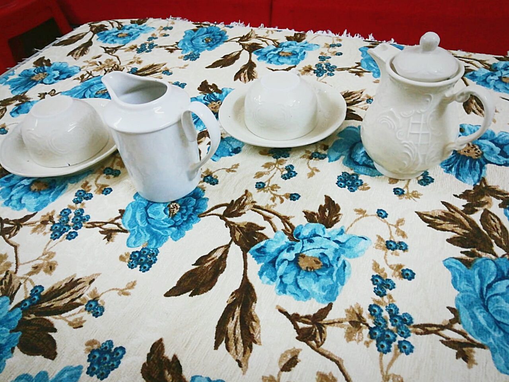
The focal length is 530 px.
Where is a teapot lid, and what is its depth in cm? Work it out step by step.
Pixel: (426, 61)
Edges: (392, 60), (457, 61)
Size in the image = sqrt((457 - 392)**2 + (61 - 60)**2) = 65 px
Physical size ~ 6.4 cm
Distance = focal length * physical size / size in the image = 530 * 6.4 / 65 = 52.2 cm
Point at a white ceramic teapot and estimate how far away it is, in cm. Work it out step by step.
Pixel: (418, 108)
Edges: (399, 178), (437, 35)
Size in the image = sqrt((437 - 399)**2 + (178 - 35)**2) = 148 px
Physical size ~ 15.6 cm
Distance = focal length * physical size / size in the image = 530 * 15.6 / 148 = 55.9 cm
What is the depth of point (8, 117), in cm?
76.5
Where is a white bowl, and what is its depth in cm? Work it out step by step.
Pixel: (63, 132)
Edges: (22, 133), (106, 131)
Size in the image = sqrt((106 - 22)**2 + (133 - 131)**2) = 84 px
Physical size ~ 9.9 cm
Distance = focal length * physical size / size in the image = 530 * 9.9 / 84 = 62.5 cm
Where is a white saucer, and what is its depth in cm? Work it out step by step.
Pixel: (320, 131)
Edges: (220, 121), (345, 114)
Size in the image = sqrt((345 - 220)**2 + (121 - 114)**2) = 125 px
Physical size ~ 16.3 cm
Distance = focal length * physical size / size in the image = 530 * 16.3 / 125 = 69.1 cm
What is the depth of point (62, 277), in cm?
54.6
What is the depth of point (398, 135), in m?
0.56
